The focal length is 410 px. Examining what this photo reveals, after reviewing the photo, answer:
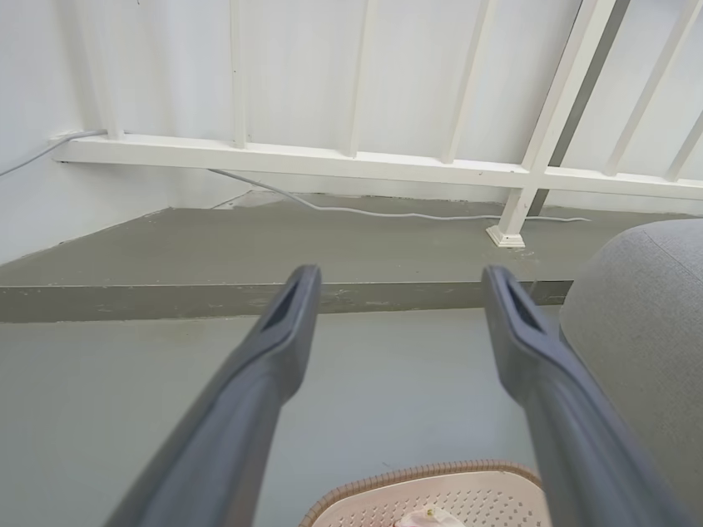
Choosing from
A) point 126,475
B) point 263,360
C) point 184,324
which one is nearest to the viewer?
point 263,360

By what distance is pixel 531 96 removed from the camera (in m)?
0.948

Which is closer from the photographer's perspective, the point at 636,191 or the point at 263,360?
the point at 263,360

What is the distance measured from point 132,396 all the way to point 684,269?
2.514 ft

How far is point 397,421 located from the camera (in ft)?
2.013

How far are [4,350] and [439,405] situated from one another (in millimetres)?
672

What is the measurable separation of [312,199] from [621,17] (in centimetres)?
78.8

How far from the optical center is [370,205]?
0.981 metres

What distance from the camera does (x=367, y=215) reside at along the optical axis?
0.942 metres

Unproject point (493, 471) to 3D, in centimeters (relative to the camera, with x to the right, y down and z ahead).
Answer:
(15.6, 22.9, 43.4)

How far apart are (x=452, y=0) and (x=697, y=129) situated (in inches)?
24.11

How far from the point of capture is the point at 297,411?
0.609m

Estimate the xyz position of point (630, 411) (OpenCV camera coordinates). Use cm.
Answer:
(37.4, 20.1, 51.1)

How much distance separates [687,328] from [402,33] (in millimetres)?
748

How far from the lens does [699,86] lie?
31.54 inches

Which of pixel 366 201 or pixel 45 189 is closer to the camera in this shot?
pixel 45 189

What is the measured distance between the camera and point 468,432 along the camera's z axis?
1.995ft

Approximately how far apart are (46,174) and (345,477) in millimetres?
642

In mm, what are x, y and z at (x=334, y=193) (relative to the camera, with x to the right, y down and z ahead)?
(-41, -178, 1018)

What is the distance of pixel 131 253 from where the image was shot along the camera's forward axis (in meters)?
0.735

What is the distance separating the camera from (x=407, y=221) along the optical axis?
0.940 metres

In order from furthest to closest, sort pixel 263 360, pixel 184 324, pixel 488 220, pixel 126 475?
pixel 488 220 → pixel 184 324 → pixel 126 475 → pixel 263 360

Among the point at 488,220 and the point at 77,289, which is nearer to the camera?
the point at 77,289
